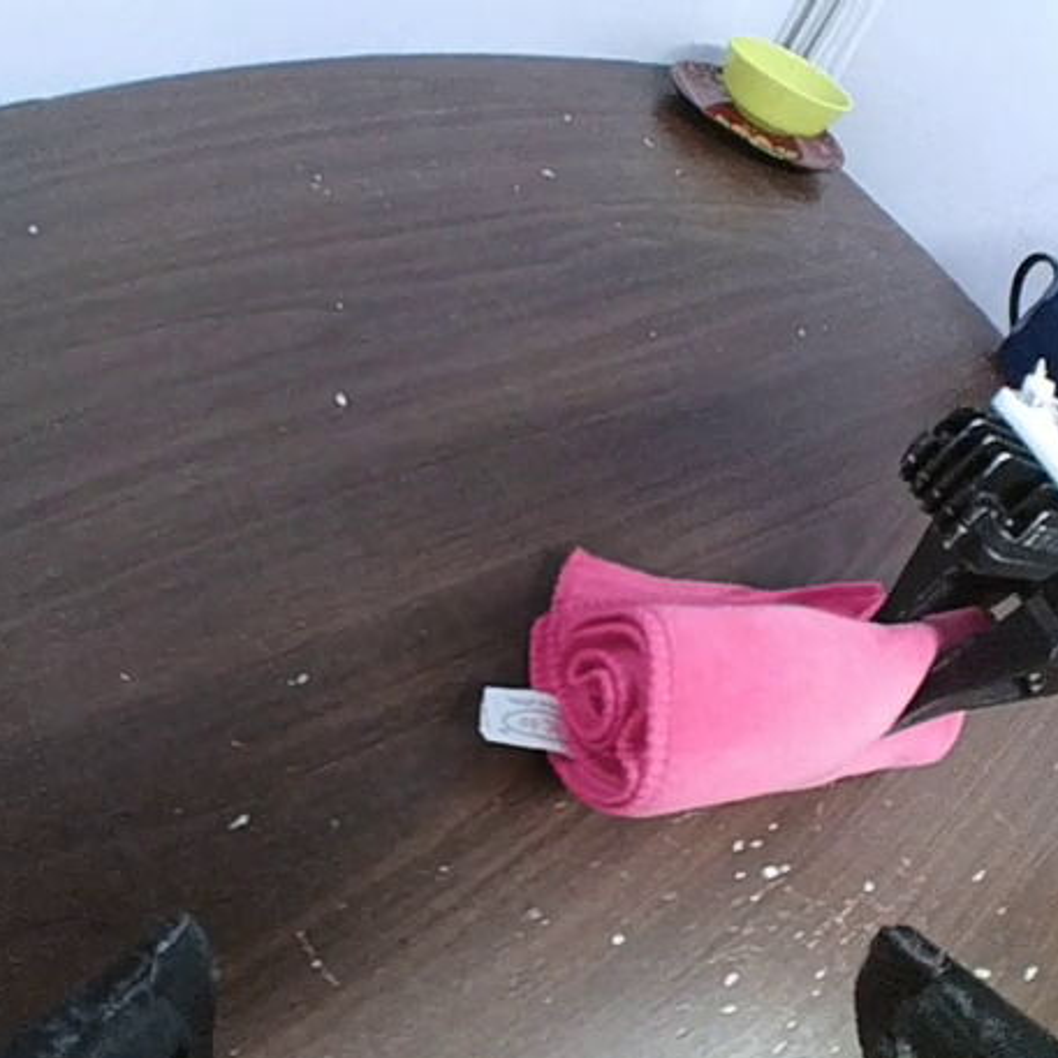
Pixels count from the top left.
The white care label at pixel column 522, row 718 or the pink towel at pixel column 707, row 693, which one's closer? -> The pink towel
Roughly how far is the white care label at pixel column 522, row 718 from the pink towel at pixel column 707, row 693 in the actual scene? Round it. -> Approximately 6 centimetres
